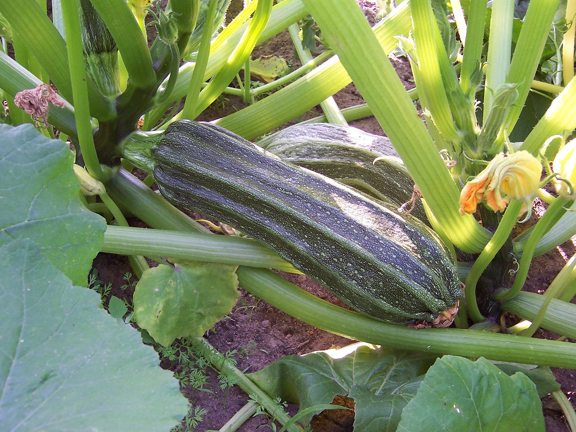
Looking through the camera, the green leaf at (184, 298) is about 0.759 meters away.
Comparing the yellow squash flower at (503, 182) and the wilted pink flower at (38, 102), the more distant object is the wilted pink flower.
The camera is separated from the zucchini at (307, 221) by 0.737 meters.
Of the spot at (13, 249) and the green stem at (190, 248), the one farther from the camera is the green stem at (190, 248).
